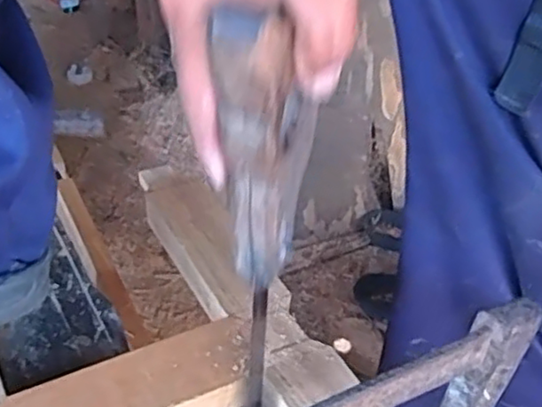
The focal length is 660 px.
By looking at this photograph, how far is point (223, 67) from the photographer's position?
0.230 metres

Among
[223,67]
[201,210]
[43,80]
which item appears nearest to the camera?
[223,67]

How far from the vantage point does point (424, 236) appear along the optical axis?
0.545 m

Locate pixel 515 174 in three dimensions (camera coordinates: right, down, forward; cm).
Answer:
(16.3, -1.8, 46.3)

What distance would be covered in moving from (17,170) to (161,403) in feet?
0.525

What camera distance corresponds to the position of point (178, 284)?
3.815 feet

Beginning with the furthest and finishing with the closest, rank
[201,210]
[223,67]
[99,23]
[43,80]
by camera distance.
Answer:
1. [99,23]
2. [201,210]
3. [43,80]
4. [223,67]

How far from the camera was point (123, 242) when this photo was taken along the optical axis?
123.9 centimetres

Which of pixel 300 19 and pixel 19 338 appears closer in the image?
pixel 300 19

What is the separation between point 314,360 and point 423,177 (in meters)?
0.173

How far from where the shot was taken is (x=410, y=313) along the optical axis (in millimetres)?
602

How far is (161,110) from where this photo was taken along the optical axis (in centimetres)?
155.5

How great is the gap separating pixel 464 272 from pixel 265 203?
12.47 inches

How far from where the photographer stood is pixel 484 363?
30.6 cm

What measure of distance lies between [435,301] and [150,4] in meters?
1.473

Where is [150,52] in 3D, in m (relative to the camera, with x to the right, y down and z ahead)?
(-0.331, -0.404, 1.815)

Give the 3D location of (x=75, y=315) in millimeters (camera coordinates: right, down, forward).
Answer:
(-145, 83, 472)

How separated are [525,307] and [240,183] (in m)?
0.138

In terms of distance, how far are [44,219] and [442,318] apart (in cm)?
35.9

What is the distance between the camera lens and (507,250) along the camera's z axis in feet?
1.653

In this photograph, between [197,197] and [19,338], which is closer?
[19,338]

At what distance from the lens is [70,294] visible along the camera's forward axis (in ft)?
1.603
